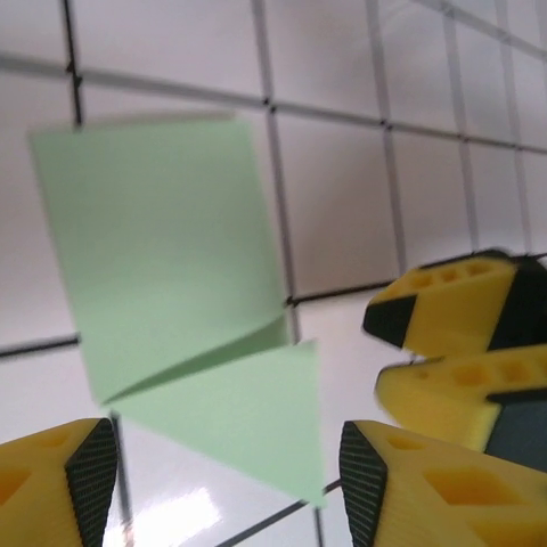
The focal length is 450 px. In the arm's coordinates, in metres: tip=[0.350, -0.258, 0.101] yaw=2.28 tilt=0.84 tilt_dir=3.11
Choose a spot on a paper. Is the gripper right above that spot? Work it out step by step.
Paper: at (166, 251)
Spot straight below the gripper: (79, 393)
Offset right in the image ~ 0.034 m
Offset up in the image ~ 0.056 m
Image right, in the arm's axes = (cos(yaw), sin(yaw)) = (cos(2.28), sin(2.28)) = (-0.651, 0.759)
Image up, in the arm's axes = (-sin(yaw), cos(yaw)) = (-0.759, -0.651)
Move = offset right * image right + offset up * image up = 0.034 * (-0.651, 0.759) + 0.056 * (-0.759, -0.651) = (-0.065, -0.011) m
Target = tip + move = (0.350, -0.258) + (-0.065, -0.011) = (0.285, -0.269) m
Distance to move = sqrt((-0.065)**2 + (-0.011)**2) = 0.066 m
Lined up (within 0.02 m)? 0.066 >= 0.02, so no
